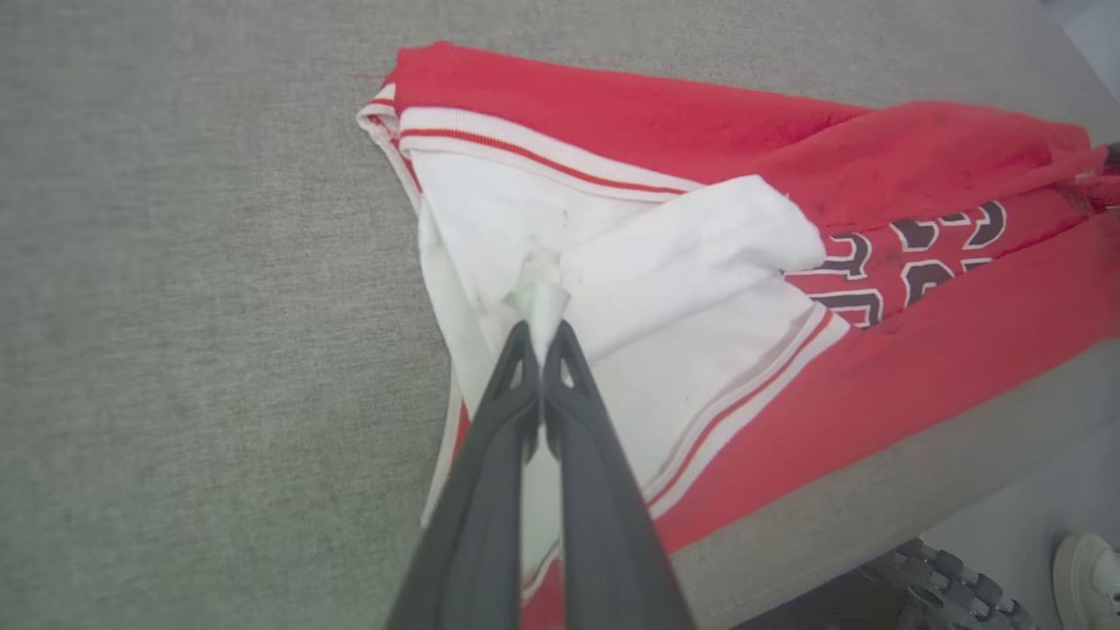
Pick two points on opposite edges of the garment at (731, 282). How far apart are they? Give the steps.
Physical size: about 19.4 cm
Edge pixels: (702, 537), (754, 92)
Apparent size = sqrt((754 - 702)^2 + (537 - 92)^2) = 448 px
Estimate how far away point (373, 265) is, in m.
0.146
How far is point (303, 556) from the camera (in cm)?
12.4
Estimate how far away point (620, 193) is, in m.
0.170
